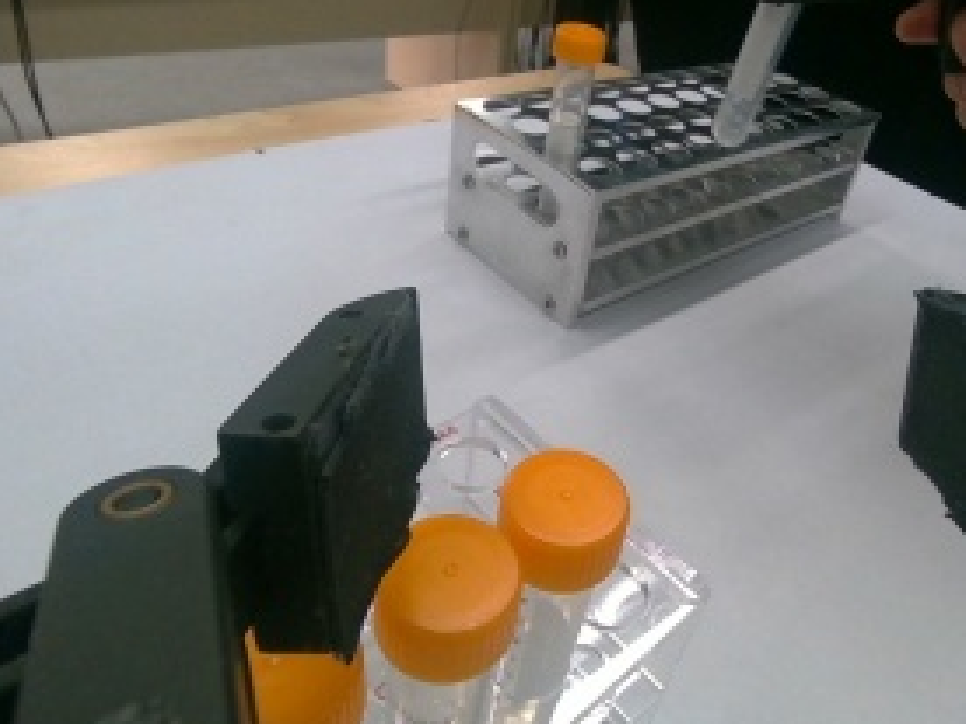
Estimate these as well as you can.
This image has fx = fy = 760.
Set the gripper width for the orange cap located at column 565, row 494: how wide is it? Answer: 1.9 cm
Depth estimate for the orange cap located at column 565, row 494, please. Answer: 12.0 cm
